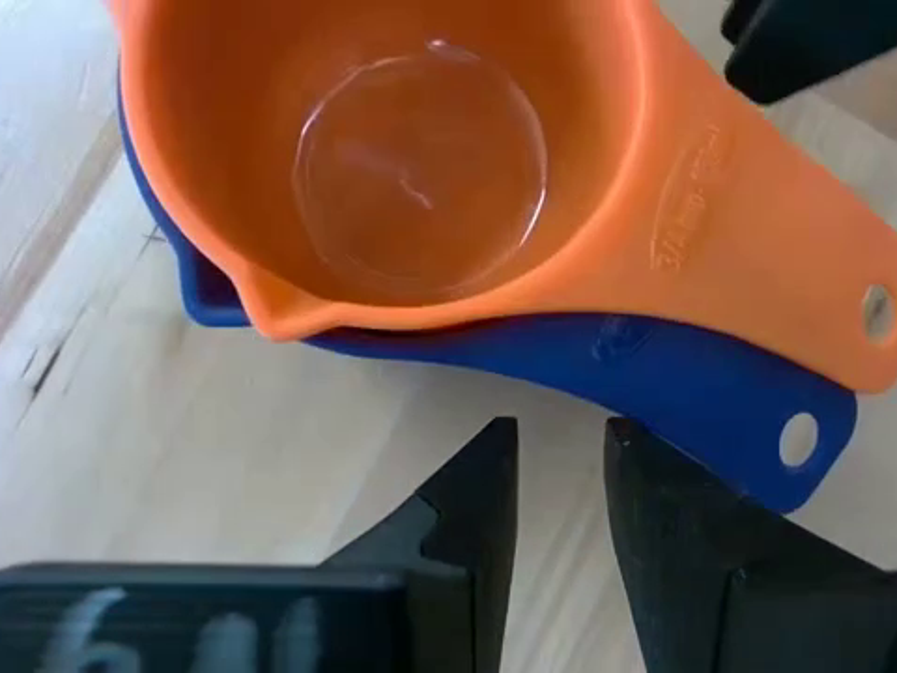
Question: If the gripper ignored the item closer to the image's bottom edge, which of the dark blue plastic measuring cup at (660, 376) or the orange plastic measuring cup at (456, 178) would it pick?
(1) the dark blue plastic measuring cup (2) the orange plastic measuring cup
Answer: 2

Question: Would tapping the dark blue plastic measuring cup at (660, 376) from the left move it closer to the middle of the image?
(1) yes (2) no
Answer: 2

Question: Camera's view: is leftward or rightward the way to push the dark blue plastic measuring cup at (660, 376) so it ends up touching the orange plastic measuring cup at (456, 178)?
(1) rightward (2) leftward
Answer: 2

